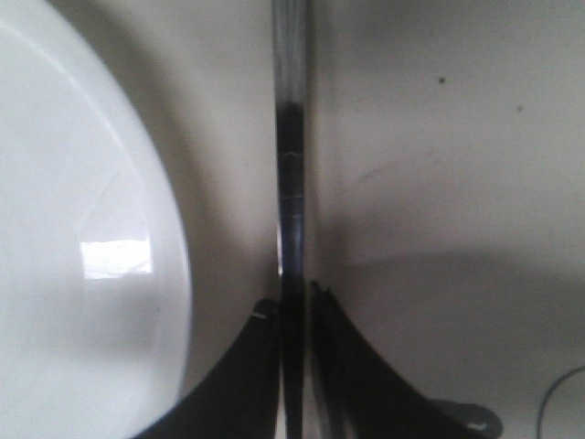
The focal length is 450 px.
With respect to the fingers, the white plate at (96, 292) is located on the left.
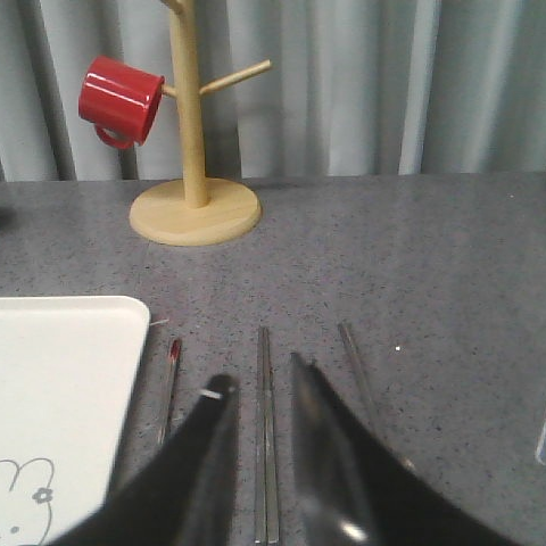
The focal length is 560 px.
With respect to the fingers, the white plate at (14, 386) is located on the left.
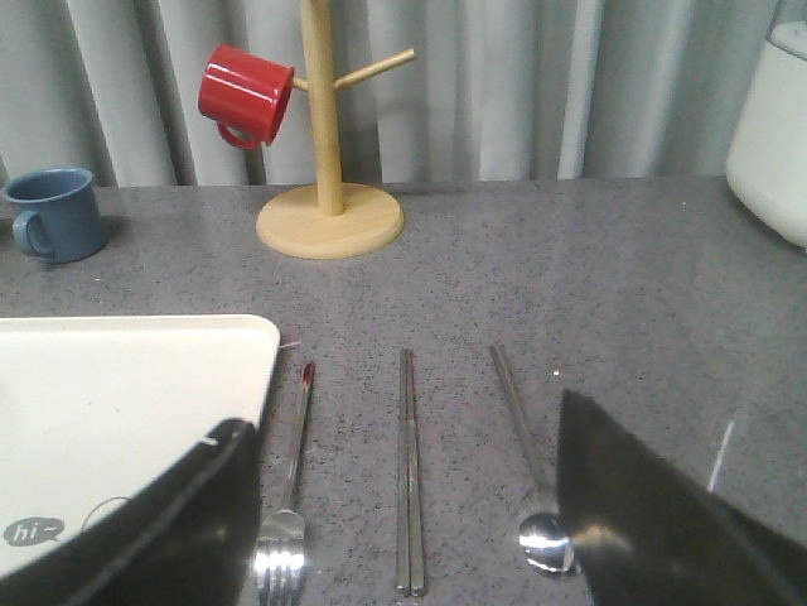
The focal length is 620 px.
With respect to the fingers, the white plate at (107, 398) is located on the left.
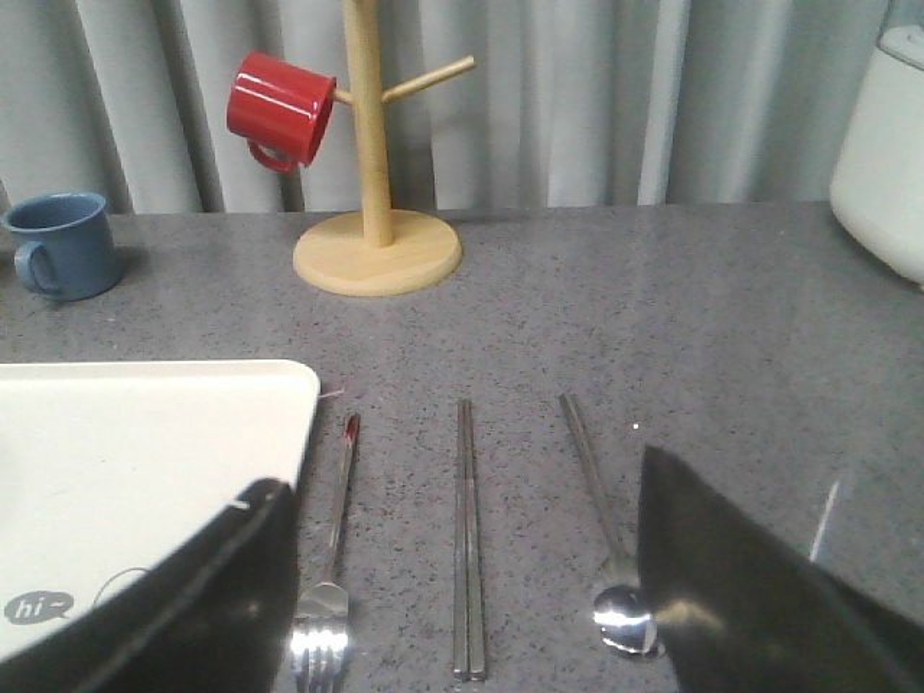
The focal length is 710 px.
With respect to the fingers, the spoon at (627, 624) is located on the right.
